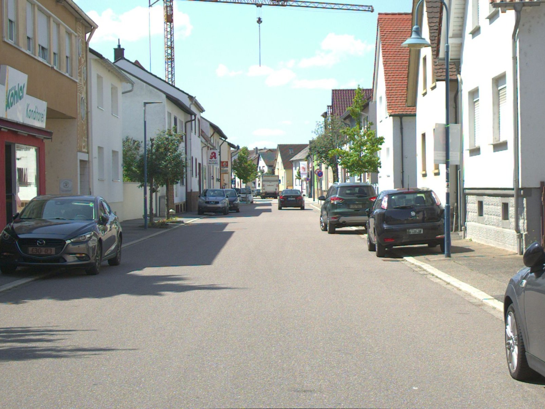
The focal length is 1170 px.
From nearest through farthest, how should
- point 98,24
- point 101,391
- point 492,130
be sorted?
point 101,391 < point 492,130 < point 98,24

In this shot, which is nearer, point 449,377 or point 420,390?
point 420,390

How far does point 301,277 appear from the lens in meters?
19.7

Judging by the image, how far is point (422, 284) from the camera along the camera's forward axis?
1848 cm

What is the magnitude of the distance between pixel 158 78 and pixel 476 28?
47.5 meters

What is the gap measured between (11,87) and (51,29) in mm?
7532

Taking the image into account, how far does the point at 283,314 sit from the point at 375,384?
4.78m

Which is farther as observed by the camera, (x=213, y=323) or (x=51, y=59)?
(x=51, y=59)

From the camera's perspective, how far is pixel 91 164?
142ft

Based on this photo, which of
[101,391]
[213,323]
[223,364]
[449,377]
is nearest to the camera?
[101,391]

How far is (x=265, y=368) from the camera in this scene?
9.81m

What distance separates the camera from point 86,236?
2099cm

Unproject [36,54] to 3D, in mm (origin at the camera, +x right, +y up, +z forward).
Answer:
(-6462, 4082, 32061)

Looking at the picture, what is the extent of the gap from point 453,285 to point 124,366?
31.0ft

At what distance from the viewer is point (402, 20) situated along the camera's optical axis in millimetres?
57277

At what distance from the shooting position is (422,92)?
43729mm

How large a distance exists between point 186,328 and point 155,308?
7.69 feet

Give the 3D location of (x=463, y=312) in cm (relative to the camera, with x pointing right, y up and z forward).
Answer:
(235, -132, 1432)

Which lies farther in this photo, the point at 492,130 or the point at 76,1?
the point at 76,1

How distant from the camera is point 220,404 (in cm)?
801

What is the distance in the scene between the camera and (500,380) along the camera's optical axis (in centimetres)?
919

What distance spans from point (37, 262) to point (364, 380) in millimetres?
12560

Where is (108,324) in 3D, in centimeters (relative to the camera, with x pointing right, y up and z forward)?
(-184, -134, 1318)
